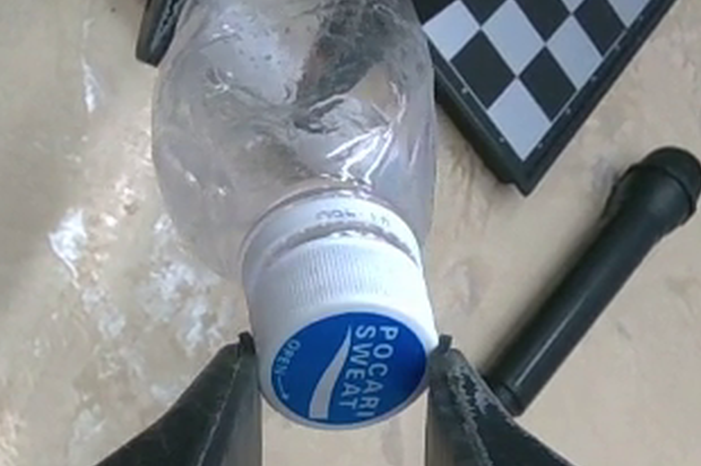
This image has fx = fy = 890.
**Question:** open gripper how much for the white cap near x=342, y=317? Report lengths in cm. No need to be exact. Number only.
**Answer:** 3

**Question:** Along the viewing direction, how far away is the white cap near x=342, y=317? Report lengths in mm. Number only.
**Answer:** 134

